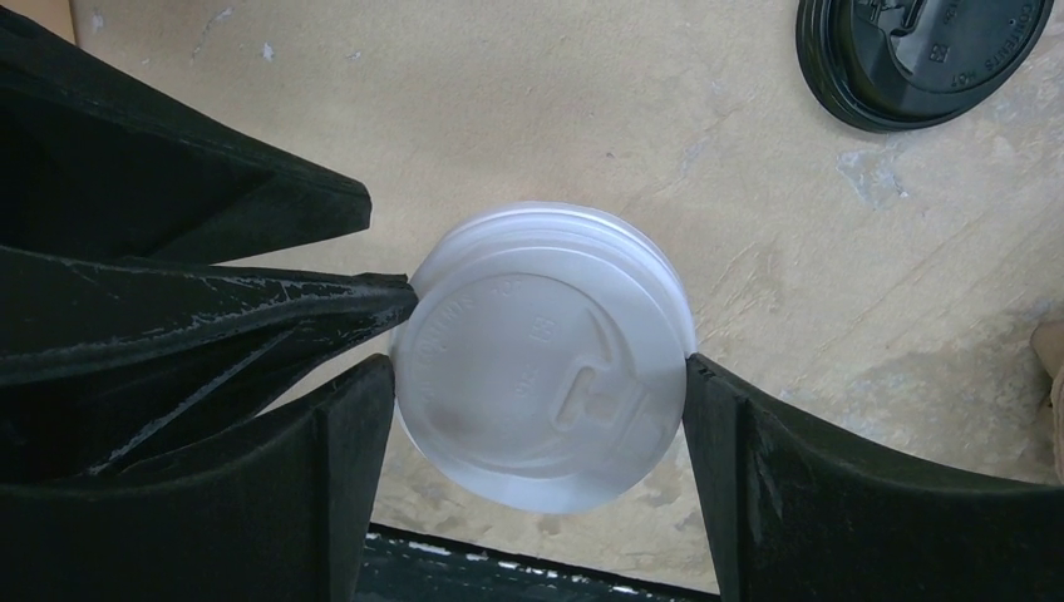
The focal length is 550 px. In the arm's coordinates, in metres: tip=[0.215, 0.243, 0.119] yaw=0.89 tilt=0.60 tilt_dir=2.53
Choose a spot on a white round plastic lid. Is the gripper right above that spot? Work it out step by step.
White round plastic lid: pixel (545, 341)
Spot straight below the gripper: (536, 365)
Gap right in the picture ≈ 0.002 m
Gap up in the picture ≈ 0.010 m
Picture right, in the arm's axes = (cos(yaw), sin(yaw)) = (cos(0.89), sin(0.89)) = (0.629, 0.777)
Picture up, in the arm's axes = (-sin(yaw), cos(yaw)) = (-0.777, 0.629)
Move = gap right · picture right + gap up · picture up = 0.002 · (0.629, 0.777) + 0.010 · (-0.777, 0.629) = (-0.007, 0.008) m
Target = tip + move = (0.215, 0.243) + (-0.007, 0.008) = (0.208, 0.251) m
Distance to move = √((-0.007)² + 0.008²) = 0.011 m
Lined up (within 0.02 m)? 0.011 < 0.02, so yes
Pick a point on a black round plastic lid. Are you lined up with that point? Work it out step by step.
Black round plastic lid: pixel (906, 59)
Spot straight below the gripper: (536, 365)
Gap right in the picture ≈ 0.138 m
Gap up in the picture ≈ 0.090 m
Picture right, in the arm's axes = (cos(yaw), sin(yaw)) = (cos(0.89), sin(0.89)) = (0.629, 0.777)
Picture up, in the arm's axes = (-sin(yaw), cos(yaw)) = (-0.777, 0.629)
Move = gap right · picture right + gap up · picture up = 0.138 · (0.629, 0.777) + 0.090 · (-0.777, 0.629) = (0.017, 0.164) m
Target = tip + move = (0.215, 0.243) + (0.017, 0.164) = (0.232, 0.407) m
Distance to move = √(0.017² + 0.164²) = 0.165 m
Lined up (within 0.02 m)? 0.165 ≥ 0.02, so no
